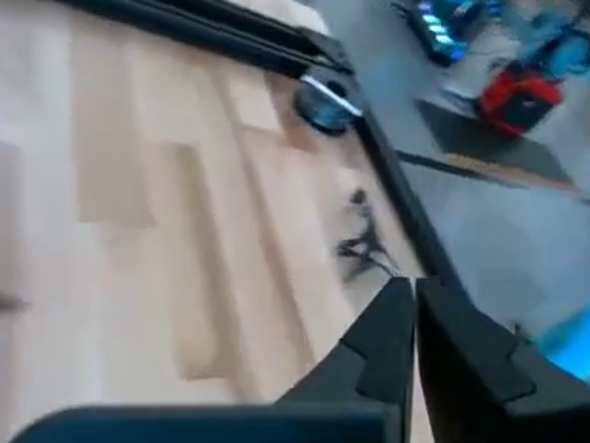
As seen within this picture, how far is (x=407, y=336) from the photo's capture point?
0.075 m

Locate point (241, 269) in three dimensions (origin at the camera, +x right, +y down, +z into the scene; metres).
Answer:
(-0.034, 0.032, 0.340)

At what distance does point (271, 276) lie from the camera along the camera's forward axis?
349 mm

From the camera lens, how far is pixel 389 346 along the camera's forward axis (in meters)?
0.071

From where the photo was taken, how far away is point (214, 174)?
38.6cm

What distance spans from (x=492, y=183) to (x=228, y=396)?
2.226 meters

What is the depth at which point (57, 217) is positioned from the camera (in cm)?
30.1

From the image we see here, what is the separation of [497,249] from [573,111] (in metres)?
2.077

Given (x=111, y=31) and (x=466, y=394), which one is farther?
(x=111, y=31)

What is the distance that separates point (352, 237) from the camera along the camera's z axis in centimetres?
41.7

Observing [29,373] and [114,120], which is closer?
[29,373]

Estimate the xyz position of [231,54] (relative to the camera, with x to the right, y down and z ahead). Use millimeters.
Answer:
(-60, -162, 497)

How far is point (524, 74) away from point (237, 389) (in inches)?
110.01

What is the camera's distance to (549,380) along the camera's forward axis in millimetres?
59

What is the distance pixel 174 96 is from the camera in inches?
16.67

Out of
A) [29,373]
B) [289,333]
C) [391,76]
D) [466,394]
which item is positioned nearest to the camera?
[466,394]

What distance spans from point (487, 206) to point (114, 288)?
204.2cm

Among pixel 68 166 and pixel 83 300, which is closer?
pixel 83 300

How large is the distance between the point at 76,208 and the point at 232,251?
97 mm

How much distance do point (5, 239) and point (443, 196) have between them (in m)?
1.848

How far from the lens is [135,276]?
11.82 inches

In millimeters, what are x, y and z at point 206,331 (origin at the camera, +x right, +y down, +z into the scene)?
(-49, 63, 298)

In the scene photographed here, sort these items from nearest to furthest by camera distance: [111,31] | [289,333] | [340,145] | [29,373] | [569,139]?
[29,373], [289,333], [111,31], [340,145], [569,139]
